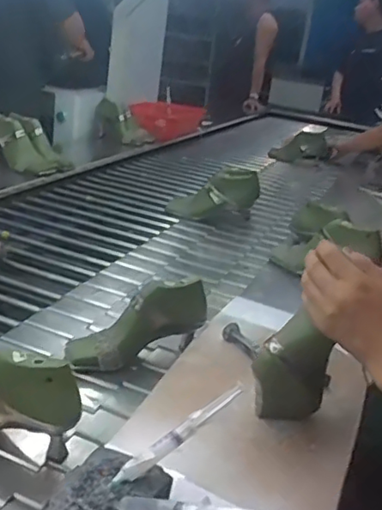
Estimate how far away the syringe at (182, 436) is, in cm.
59.3
